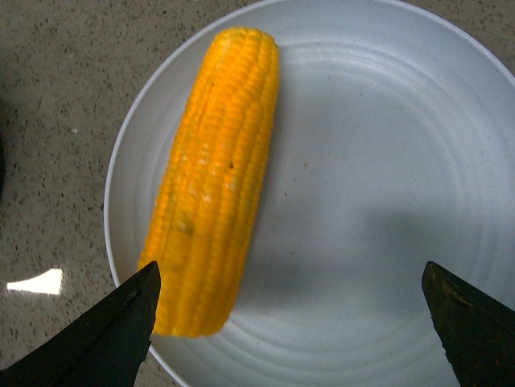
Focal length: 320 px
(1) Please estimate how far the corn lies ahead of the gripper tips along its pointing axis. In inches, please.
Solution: Around 1.9 inches.
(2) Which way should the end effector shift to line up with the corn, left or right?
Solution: Left.
